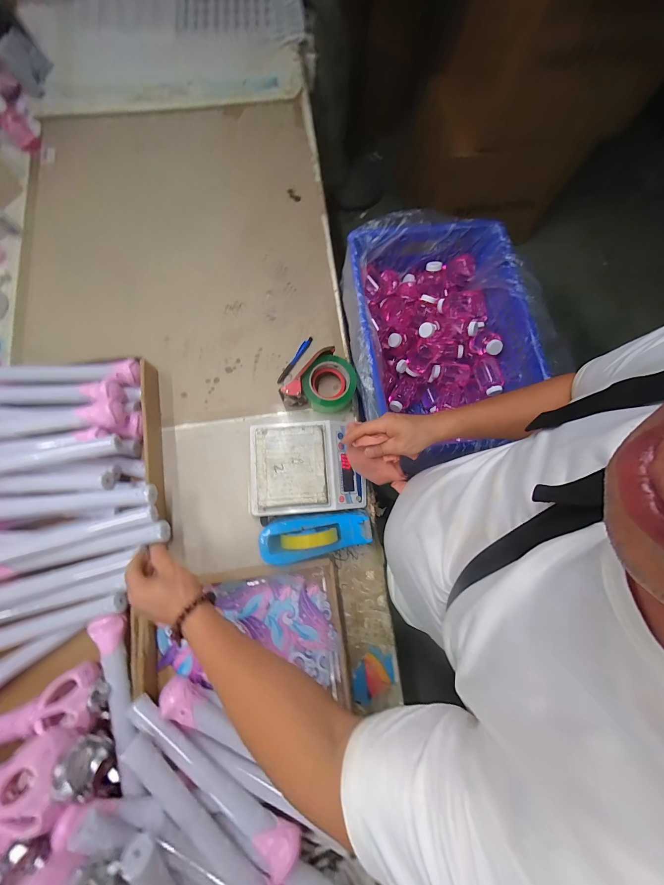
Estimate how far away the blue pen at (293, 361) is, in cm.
65.6
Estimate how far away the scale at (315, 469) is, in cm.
57.3
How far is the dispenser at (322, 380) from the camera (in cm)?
60.8
